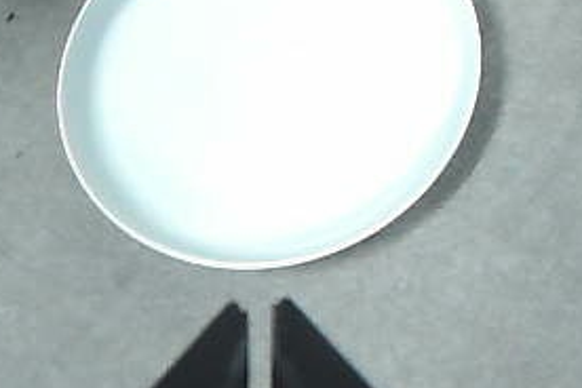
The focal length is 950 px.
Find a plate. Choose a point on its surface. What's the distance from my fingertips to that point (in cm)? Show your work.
Where the fingertips would meet: pixel (263, 332), depth ≈ 12.3 cm
Plate: pixel (273, 64), depth ≈ 42.4 cm
Forward = object depth - fingertip depth = 42.4 - 12.3 = 30.1 cm
Right of the fingertips ≈ 0.7 cm
Down from the fingertips ≈ -4.8 cm
Total distance = √(forward² + right² + down²) = √(30.1² + 0.7² + (-4.8)²) = 30.5 cm
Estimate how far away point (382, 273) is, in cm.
37.7
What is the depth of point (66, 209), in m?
0.418
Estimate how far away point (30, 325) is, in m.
0.398
